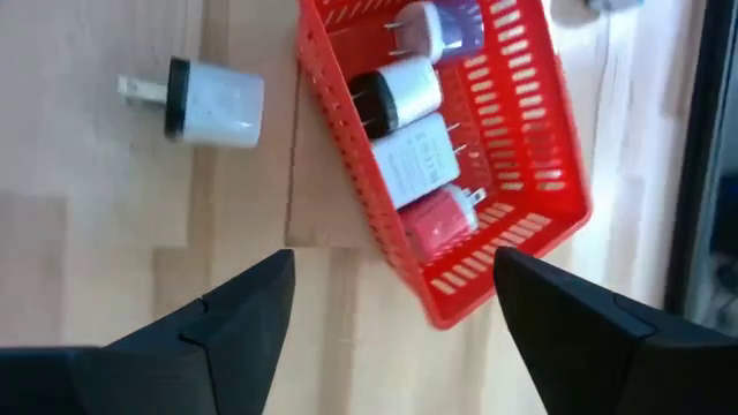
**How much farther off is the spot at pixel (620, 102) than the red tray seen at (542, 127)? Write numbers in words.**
Four inches

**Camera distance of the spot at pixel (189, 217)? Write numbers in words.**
Seven inches

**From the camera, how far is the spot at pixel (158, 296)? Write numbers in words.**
Seven inches

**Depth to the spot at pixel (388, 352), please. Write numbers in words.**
Nine inches

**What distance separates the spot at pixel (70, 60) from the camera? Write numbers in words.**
Six inches

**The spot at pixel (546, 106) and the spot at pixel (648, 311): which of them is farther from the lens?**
The spot at pixel (546, 106)

